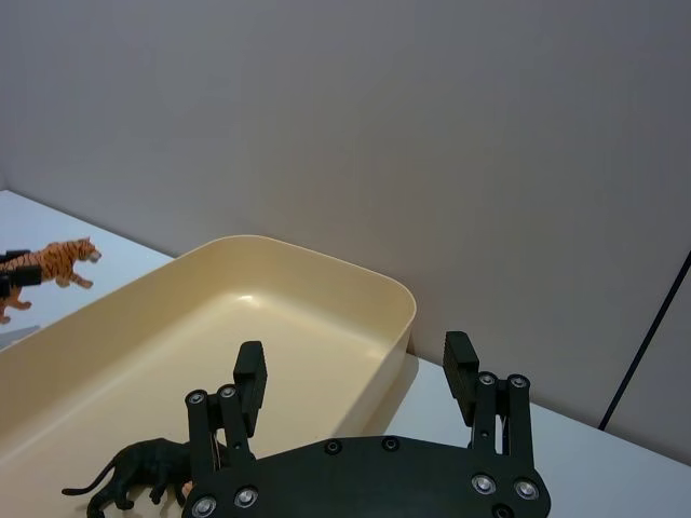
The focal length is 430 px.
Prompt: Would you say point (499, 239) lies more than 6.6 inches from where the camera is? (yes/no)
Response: Yes.

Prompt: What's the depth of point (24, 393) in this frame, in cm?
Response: 33.8

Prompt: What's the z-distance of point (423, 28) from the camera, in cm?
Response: 32.1

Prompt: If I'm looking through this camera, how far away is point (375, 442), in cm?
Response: 11.8

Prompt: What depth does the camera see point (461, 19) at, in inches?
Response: 12.1

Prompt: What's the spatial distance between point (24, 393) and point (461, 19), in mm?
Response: 446

